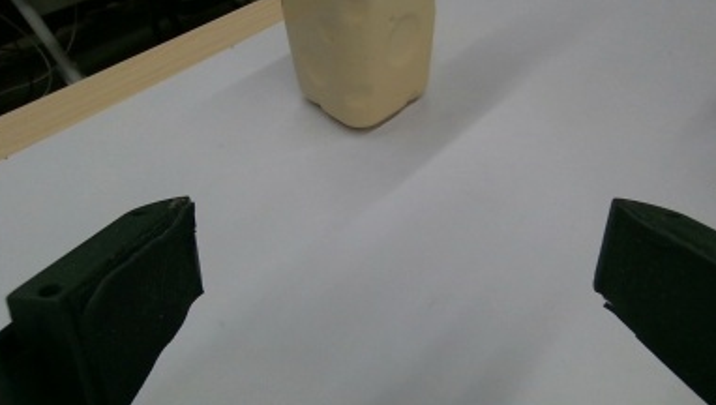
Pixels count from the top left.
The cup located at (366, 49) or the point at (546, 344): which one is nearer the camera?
That's the point at (546, 344).
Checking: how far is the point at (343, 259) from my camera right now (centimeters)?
The point at (343, 259) sits about 23.3 cm away.
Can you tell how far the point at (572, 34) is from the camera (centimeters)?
Roughly 36.5 cm.
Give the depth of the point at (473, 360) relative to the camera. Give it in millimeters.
I'd say 193 mm.
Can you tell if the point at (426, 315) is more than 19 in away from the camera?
No.
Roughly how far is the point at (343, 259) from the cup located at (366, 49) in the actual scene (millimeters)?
125 mm
